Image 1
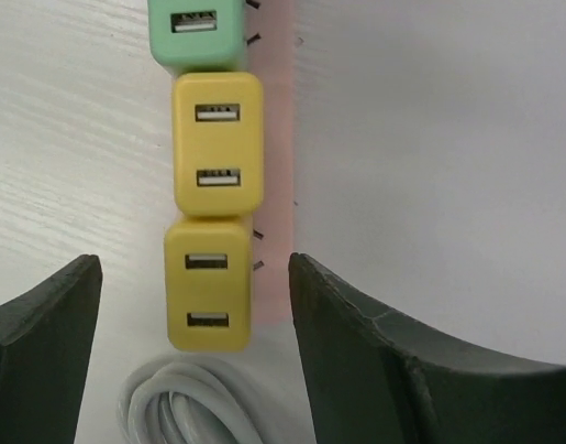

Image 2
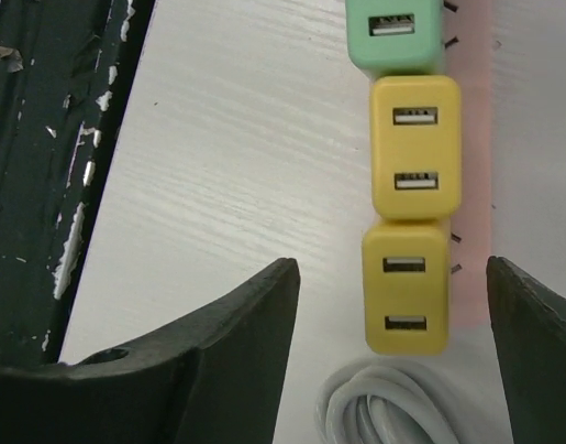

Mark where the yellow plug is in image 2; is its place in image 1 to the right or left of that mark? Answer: left
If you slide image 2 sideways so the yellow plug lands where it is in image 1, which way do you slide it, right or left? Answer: left
